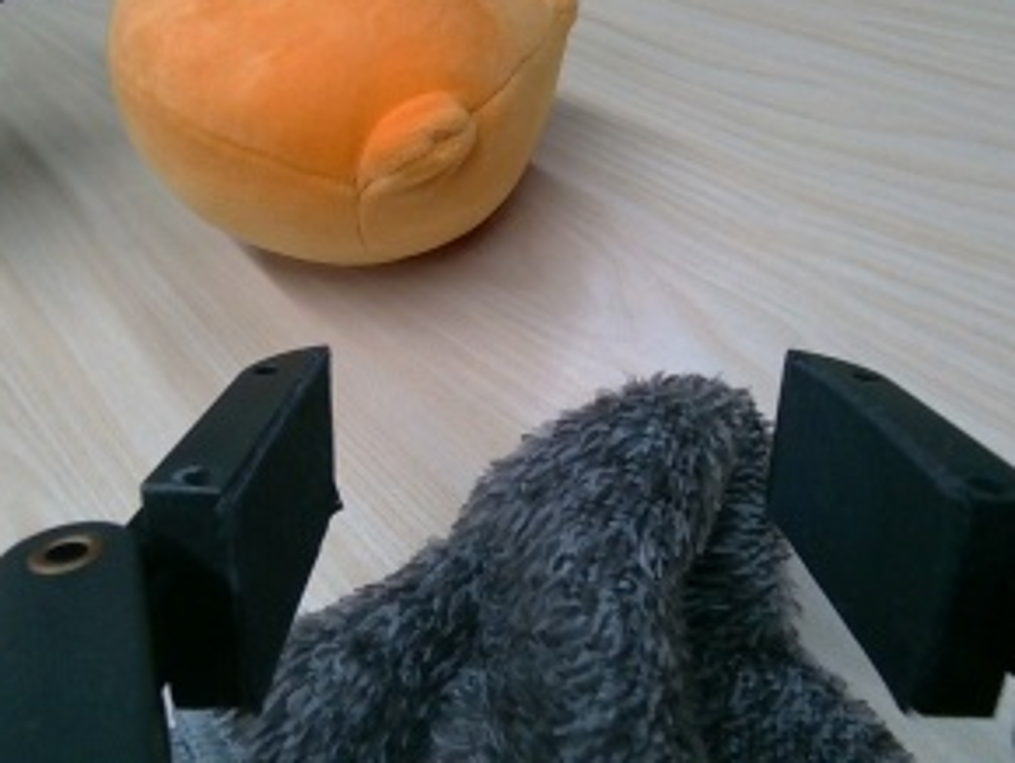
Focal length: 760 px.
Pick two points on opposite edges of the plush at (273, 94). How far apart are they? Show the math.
Physical span: about 13.0 cm
Opposite edges: (117, 94), (554, 94)
Apparent span = 554 - 117 = 437 px
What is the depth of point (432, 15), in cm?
20.2
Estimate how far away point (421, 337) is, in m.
0.241
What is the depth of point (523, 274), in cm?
25.2
